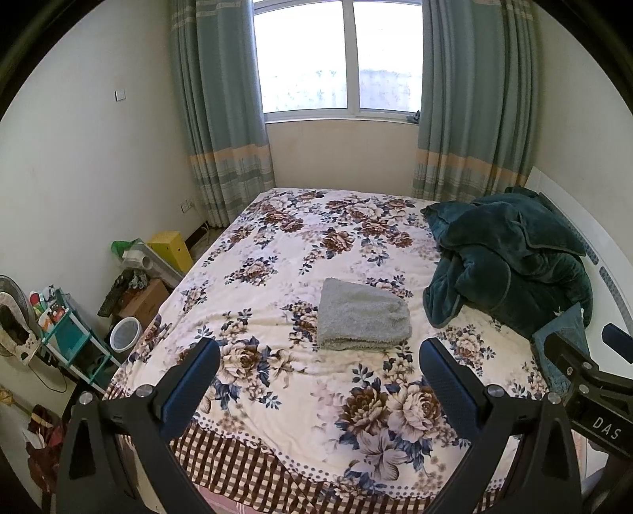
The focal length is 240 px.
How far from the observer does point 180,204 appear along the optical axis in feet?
7.06

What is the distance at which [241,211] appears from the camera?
2.39 m

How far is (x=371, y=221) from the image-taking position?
59.51 inches

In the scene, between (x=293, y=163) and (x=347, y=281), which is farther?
(x=293, y=163)

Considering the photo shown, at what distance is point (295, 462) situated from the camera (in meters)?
0.54

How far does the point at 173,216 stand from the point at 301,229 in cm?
152.0

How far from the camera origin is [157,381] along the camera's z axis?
738 mm

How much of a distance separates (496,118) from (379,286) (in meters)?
1.62

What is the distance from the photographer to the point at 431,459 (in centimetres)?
50.9

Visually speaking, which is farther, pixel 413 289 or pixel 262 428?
pixel 413 289

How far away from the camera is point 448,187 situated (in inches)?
67.93

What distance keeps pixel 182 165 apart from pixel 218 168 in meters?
0.44

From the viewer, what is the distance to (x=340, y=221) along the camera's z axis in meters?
1.53

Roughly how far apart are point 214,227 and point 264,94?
1.57 m

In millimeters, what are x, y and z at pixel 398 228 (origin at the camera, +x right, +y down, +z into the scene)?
(493, -247, 1440)

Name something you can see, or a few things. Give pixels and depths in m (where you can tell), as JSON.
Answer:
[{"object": "floral bedspread", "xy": [277, 245], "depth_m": 1.366}, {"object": "teal rack", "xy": [67, 336]}, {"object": "white bin", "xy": [126, 334], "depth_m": 1.248}]

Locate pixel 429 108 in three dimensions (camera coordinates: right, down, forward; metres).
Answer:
(0.810, -1.176, 1.362)
